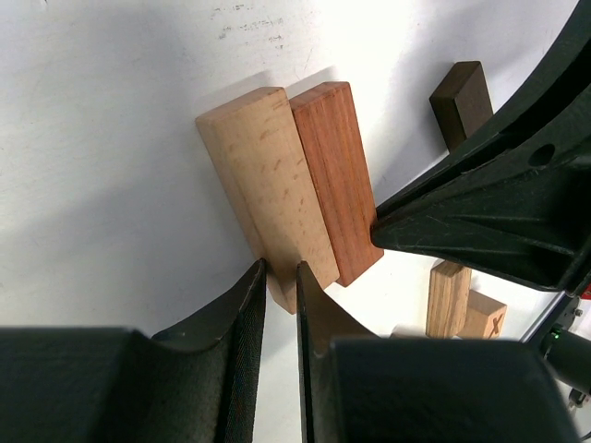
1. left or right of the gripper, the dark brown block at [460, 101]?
Right.
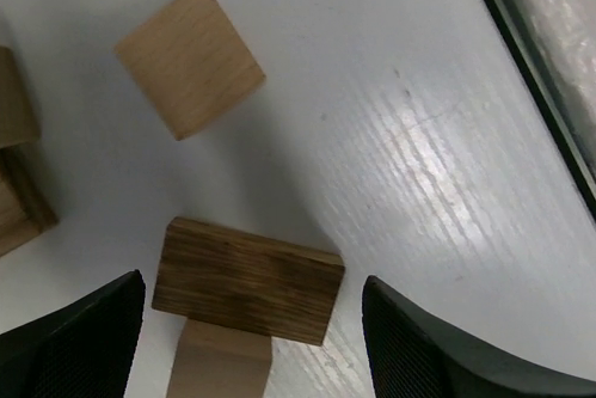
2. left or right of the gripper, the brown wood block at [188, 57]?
Left.
